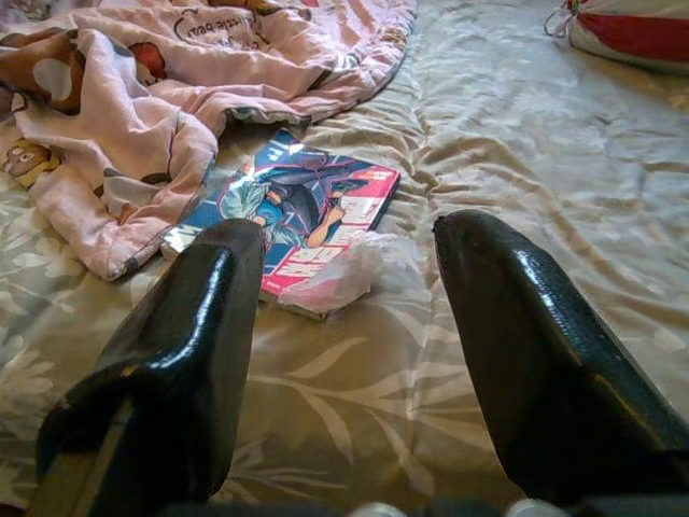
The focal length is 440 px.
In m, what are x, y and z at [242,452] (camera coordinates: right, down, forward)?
(-0.075, 0.145, 0.322)

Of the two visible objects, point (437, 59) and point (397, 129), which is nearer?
point (397, 129)

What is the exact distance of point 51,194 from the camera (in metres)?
0.397

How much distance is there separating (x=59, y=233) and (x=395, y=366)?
304 millimetres

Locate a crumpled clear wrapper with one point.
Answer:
(345, 275)

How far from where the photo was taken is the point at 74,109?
0.483 m

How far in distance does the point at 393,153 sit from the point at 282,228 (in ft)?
0.654

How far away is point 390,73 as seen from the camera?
66.3cm

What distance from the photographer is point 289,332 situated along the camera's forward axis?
0.333 m

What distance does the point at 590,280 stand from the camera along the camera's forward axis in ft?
1.304

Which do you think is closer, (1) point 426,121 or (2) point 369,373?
(2) point 369,373

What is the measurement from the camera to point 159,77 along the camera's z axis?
559 mm

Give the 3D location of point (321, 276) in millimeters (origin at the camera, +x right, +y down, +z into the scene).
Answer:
(-18, 16, 346)

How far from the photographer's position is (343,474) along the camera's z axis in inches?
12.62

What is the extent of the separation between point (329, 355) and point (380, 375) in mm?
40

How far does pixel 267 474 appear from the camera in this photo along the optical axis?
0.334 meters

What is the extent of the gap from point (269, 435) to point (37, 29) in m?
0.575

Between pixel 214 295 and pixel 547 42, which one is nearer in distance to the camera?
pixel 214 295
